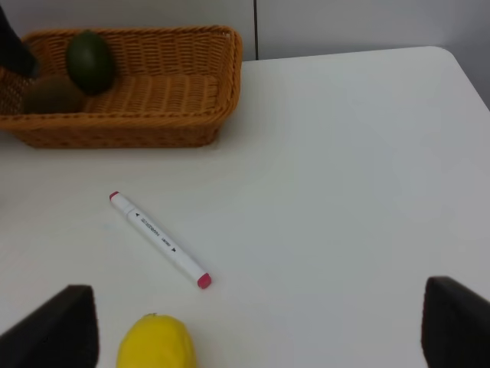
1. Is the target, the marker, left or right of where the fingers are?
left
2. how far ahead of the gripper tips is the marker along its axis
Round it.
29 cm
